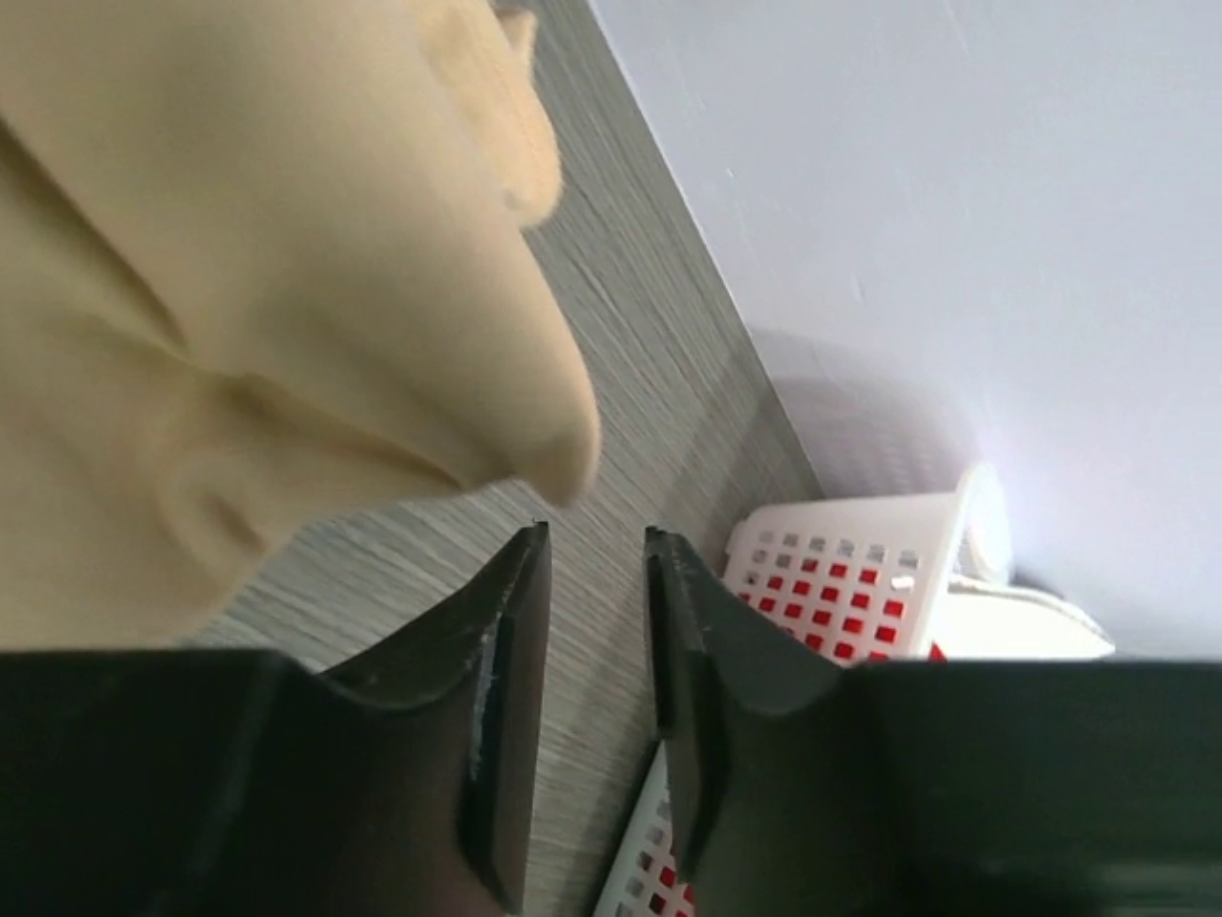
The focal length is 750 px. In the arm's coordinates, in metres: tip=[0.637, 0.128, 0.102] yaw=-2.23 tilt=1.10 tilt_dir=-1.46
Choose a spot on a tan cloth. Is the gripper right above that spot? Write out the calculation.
Tan cloth: pixel (277, 306)
Going straight down, the gripper lands at: (369, 493)
Offset right in the image ≈ -0.040 m
Offset up in the image ≈ 0.048 m
Image right, in the arm's axes = (cos(yaw), sin(yaw)) = (cos(-2.23), sin(-2.23)) = (-0.612, -0.790)
Image up, in the arm's axes = (-sin(yaw), cos(yaw)) = (0.790, -0.612)
Move = offset right × image right + offset up × image up = -0.040 × (-0.612, -0.790) + 0.048 × (0.790, -0.612) = (0.062, 0.002) m
New position = tip + move = (0.637, 0.128) + (0.062, 0.002) = (0.699, 0.130) m
Distance to move = √(0.062² + 0.002²) = 0.062 m
Lined up (within 0.02 m)? 0.062 ≥ 0.02, so no
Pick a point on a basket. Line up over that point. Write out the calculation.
Basket: pixel (850, 574)
Going straight down, the gripper lands at: (369, 493)
Offset right in the image ≈ 0.175 m
Offset up in the image ≈ -0.058 m
Image right, in the arm's axes = (cos(yaw), sin(yaw)) = (cos(-2.23), sin(-2.23)) = (-0.612, -0.790)
Image up, in the arm's axes = (-sin(yaw), cos(yaw)) = (0.790, -0.612)
Move = offset right × image right + offset up × image up = 0.175 × (-0.612, -0.790) + (-0.058) × (0.790, -0.612) = (-0.153, -0.103) m
New position = tip + move = (0.637, 0.128) + (-0.153, -0.103) = (0.484, 0.025) m
Distance to move = √((-0.153)² + (-0.103)²) = 0.184 m
Lined up to begin with (within 0.02 m)? 0.184 ≥ 0.02, so no
